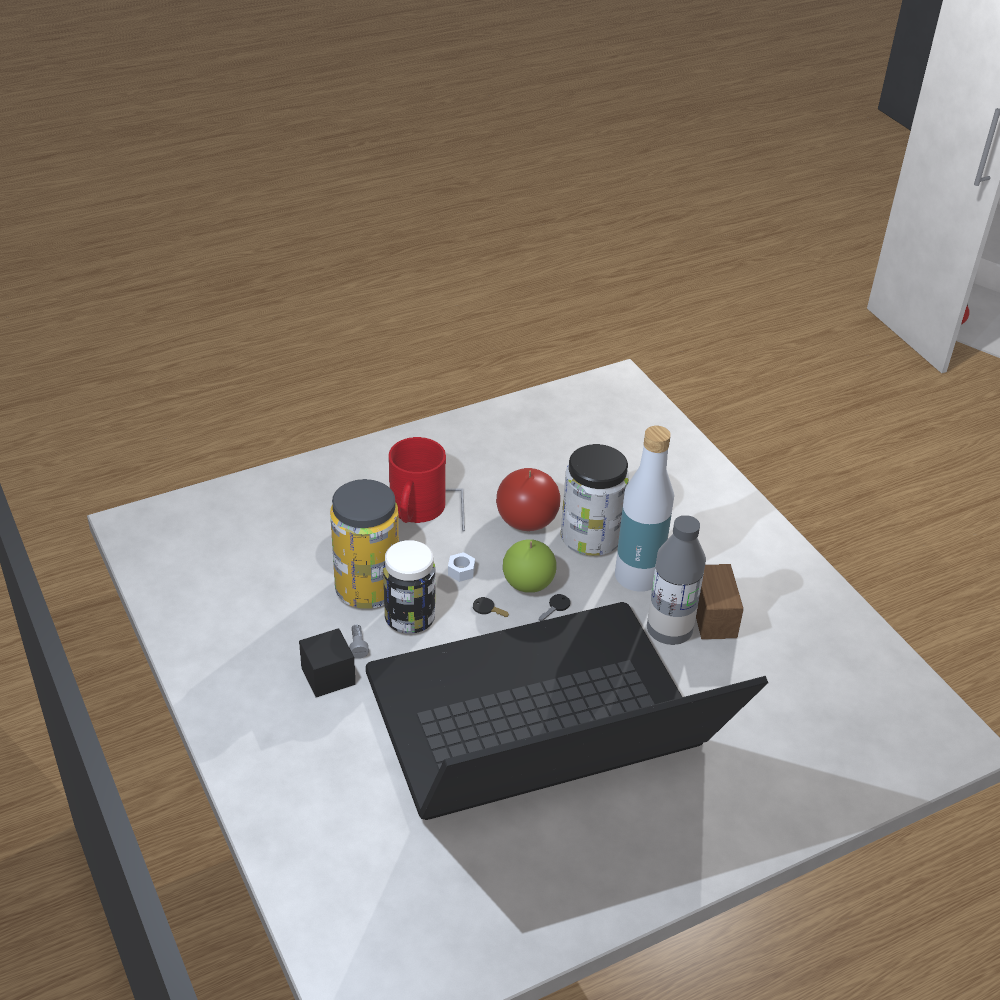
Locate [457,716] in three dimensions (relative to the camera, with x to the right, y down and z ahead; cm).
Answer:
(-4.8, 24.5, 158.5)

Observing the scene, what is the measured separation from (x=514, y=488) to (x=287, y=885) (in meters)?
0.596

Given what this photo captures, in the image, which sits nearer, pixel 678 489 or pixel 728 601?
pixel 728 601

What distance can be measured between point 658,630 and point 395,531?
338 mm

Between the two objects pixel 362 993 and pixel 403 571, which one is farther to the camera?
pixel 403 571

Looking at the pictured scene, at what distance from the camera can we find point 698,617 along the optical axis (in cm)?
171.4

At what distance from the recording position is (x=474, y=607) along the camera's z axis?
172.7 centimetres

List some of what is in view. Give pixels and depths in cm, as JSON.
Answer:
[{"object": "bottle", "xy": [645, 514], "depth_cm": 167.6}, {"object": "nut", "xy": [464, 562], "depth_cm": 178.0}]

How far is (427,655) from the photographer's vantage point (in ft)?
5.423

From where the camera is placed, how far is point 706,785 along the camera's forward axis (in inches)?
60.61

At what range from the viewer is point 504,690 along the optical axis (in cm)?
161.6

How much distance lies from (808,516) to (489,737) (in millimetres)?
1427

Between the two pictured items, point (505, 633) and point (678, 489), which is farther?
point (678, 489)

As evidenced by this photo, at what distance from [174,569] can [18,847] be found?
0.702 meters

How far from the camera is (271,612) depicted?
1.713 m

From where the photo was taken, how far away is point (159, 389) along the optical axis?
120.53 inches

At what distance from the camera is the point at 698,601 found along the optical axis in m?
1.672

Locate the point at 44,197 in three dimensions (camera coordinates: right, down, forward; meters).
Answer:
(-1.192, -0.791, 3.659)
